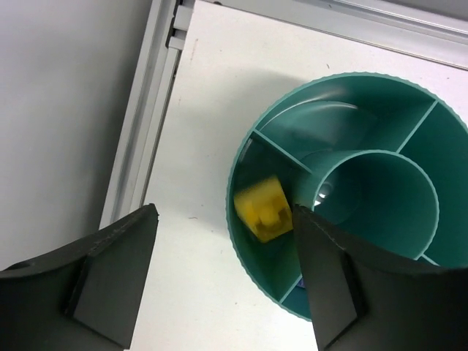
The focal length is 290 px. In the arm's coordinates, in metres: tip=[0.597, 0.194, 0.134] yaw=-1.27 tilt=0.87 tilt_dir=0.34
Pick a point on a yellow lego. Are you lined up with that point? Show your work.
Yellow lego: at (262, 208)
Spot straight below the gripper: (226, 207)
Error right in the picture ≈ 0.021 m
Error up in the picture ≈ -0.002 m
Picture right, in the arm's axes = (cos(yaw), sin(yaw)) = (cos(-1.27), sin(-1.27)) = (0.296, -0.955)
Picture up, in the arm's axes = (-sin(yaw), cos(yaw)) = (0.955, 0.296)
Move = error right × picture right + error up × picture up = 0.021 × (0.296, -0.955) + (-0.002) × (0.955, 0.296) = (0.004, -0.021) m
Target = tip + move = (0.597, 0.194) + (0.004, -0.021) = (0.601, 0.173) m
Length of the move = √(0.004² + (-0.021)²) = 0.021 m
Lined up (within 0.02 m)? 0.021 ≥ 0.02, so no
